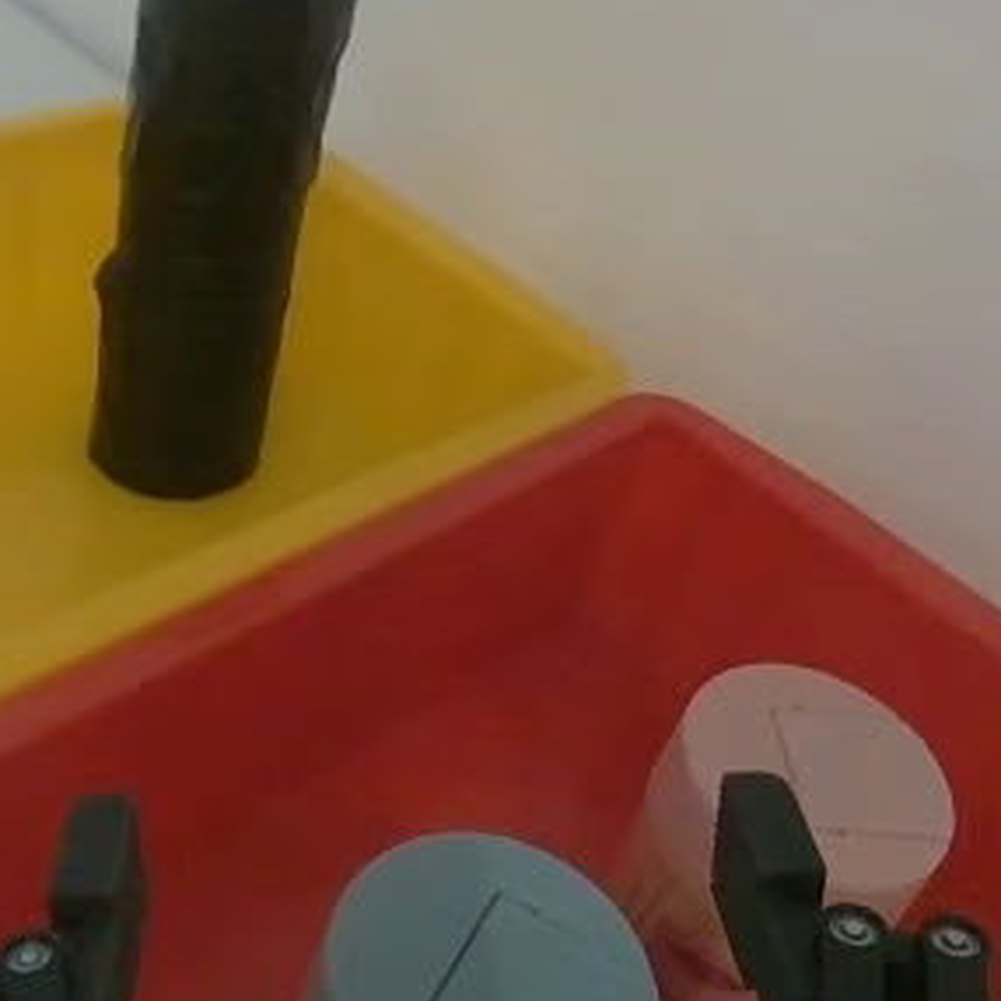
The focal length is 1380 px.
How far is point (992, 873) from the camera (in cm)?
30.4
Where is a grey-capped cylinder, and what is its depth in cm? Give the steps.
Location: (477, 978)
Opposite edges: (316, 973), (652, 973)
Size in pixels = 652 - 316 = 336 px
Real size ≈ 4.8 cm
Distance from the camera = focal length × real size / size in pixels = 1380 × 4.8 / 336 = 19.7 cm
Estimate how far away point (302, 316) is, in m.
0.41
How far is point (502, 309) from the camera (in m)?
0.36
